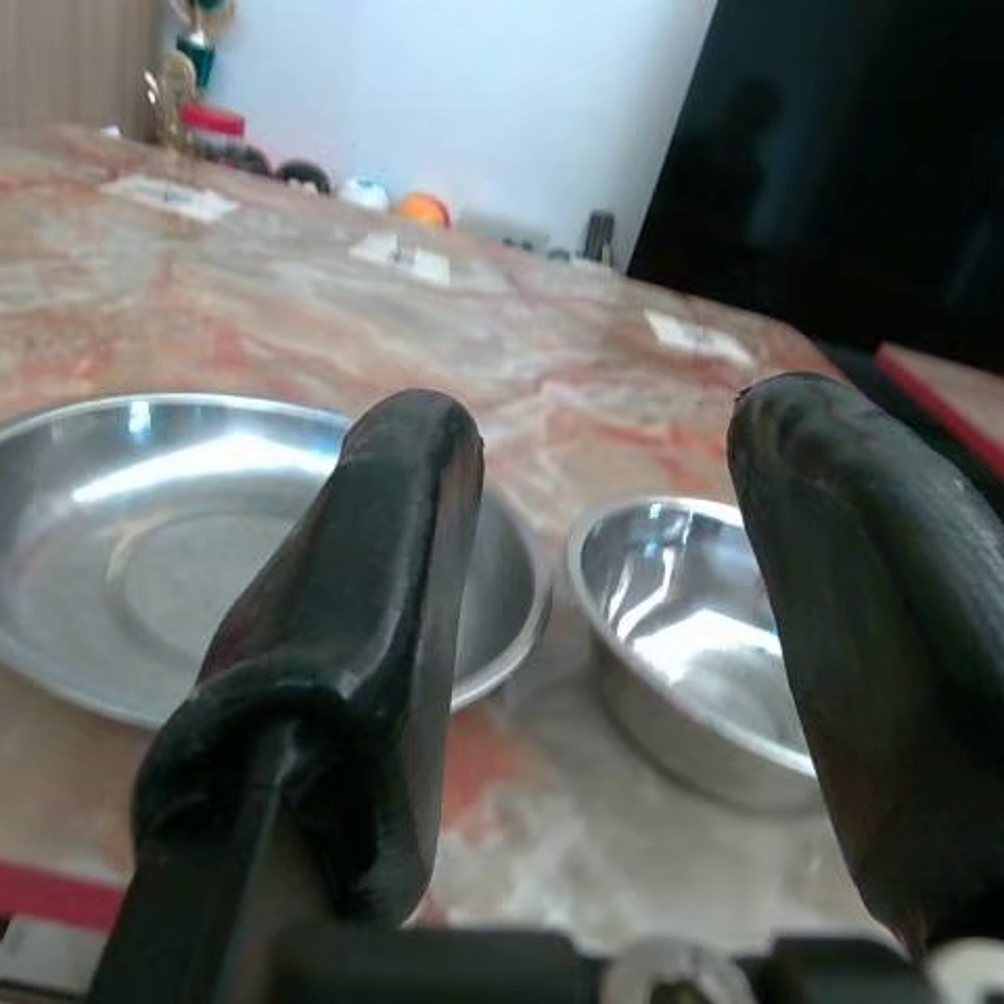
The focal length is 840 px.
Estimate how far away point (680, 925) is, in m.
0.21
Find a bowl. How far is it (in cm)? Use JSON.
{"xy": [666, 580], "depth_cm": 30.1}
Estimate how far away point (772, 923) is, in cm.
21.4
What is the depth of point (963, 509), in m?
0.07
